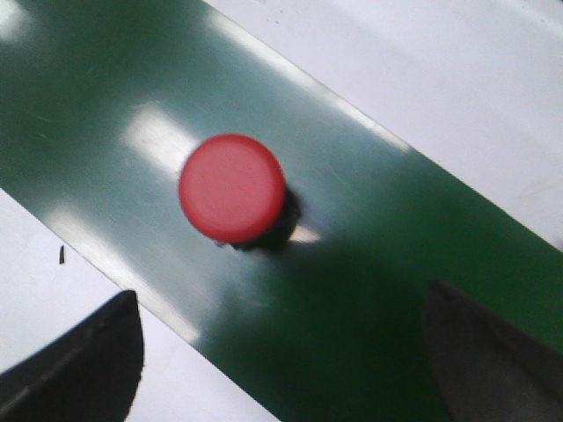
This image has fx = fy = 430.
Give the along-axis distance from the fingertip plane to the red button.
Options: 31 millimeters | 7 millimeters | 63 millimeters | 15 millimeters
31 millimeters
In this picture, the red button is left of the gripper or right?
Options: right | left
left
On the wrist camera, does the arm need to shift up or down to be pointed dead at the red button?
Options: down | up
up
